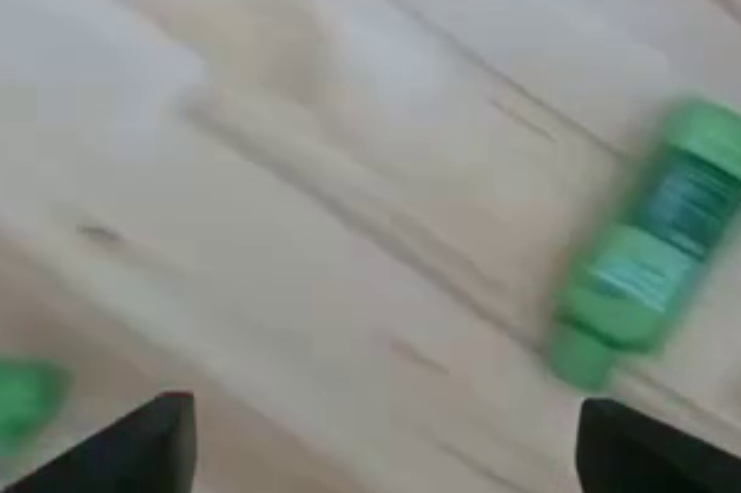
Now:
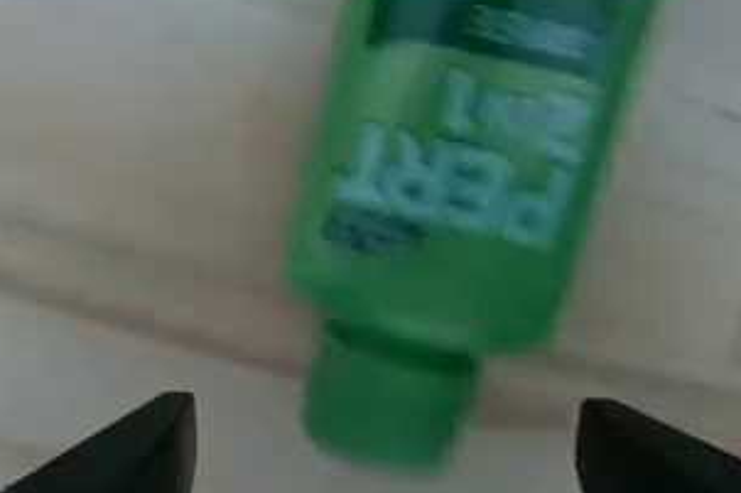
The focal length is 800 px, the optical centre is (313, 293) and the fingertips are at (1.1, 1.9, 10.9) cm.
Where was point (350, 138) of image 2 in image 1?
[600, 253]
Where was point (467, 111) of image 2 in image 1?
[649, 256]
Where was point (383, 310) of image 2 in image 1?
[593, 317]
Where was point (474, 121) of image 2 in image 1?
[652, 261]
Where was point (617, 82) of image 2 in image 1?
[704, 264]
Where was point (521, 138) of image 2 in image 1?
[665, 271]
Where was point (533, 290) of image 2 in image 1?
[652, 326]
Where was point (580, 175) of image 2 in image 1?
[681, 291]
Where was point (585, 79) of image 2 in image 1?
[693, 258]
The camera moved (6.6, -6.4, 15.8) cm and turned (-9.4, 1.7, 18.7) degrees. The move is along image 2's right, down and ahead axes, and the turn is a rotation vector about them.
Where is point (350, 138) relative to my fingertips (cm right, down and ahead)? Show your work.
Match in image 1: (600, 253)
Lens distortion: small
Corrected for the turn = (600, 253) rotated by (9.4, -1.7, -18.7) degrees = (532, 33)
Shift in x = 532 - 350 = 182 px
Pixels from centre = 532 - 313 = 219 px
Depth = (focal length * move right - pixels from centre * move ahead) / shift = (800 * 6.6 - 219 * 15.8) / 182 = (5280 - 3460.2) / 182 = 1819.8 / 182 = 10.0 cm
Right of the camera = (x - centre x) * depth / focal length = (350 - 313) * 10.0 / 800 = 0.5 cm
Down from the camera = (y - centre y) * depth / focal length = (138 - 293) * 10.0 / 800 = -1.9 cm
Offset = (right, down, depth) - fingertips = (0.5, -1.9, 10.0) - (1.1, 1.9, 10.9) = (-0.6, -3.8, -0.9) cm
Between the fingers? no
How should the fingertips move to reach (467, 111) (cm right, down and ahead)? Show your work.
Match in image 1: (649, 256)
Lens distortion: small
Corrected for the turn = (649, 256) rotated by (9.4, -1.7, -18.7) degrees = (580, 20)
Shift in x = 580 - 467 = 113 px
Pixels from centre = 580 - 313 = 267 px
Depth = (focal length * move right - pixels from centre * move ahead) / shift = (800 * 6.6 - 267 * 15.8) / 113 = (5280 - 4218.6) / 113 = 1061.4 / 113 = 9.4 cm
Right of the camera = (x - centre x) * depth / focal length = (467 - 313) * 9.4 / 800 = 1.8 cm
Down from the camera = (y - centre y) * depth / focal length = (111 - 293) * 9.4 / 800 = -2.1 cm
Offset = (right, down, depth) - fingertips = (1.8, -2.1, 9.4) - (1.1, 1.9, 10.9) = (0.7, -4.0, -1.5) cm
Between the fingers? no
